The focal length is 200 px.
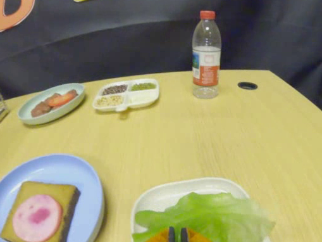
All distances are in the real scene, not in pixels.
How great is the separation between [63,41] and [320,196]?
925mm

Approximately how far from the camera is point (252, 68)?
78.7 centimetres

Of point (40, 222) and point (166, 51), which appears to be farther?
point (166, 51)

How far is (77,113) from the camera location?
488mm

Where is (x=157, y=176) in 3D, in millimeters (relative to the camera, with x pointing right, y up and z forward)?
(-7, -90, 283)

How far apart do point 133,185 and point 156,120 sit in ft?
0.61

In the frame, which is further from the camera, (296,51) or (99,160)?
(296,51)

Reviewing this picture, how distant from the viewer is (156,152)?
332 millimetres

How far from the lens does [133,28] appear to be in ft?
2.27

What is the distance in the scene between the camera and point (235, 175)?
26.9 cm

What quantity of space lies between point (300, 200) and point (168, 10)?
0.77 meters

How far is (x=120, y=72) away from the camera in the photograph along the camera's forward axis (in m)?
0.79

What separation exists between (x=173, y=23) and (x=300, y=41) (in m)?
0.56

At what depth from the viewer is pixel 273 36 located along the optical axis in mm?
699

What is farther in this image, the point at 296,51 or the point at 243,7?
the point at 296,51

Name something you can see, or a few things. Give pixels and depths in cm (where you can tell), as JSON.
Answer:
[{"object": "light blue plate", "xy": [88, 179], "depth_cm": 26.3}, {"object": "white tray", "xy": [171, 194], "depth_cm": 24.6}, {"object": "water bottle", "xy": [206, 55]}, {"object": "wooden table", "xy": [282, 163], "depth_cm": 27.6}, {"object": "green lettuce leaf", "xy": [212, 219]}]

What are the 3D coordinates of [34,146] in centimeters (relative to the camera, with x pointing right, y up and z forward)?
(-27.6, -5.3, 37.7)

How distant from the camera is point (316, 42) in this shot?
0.66 m
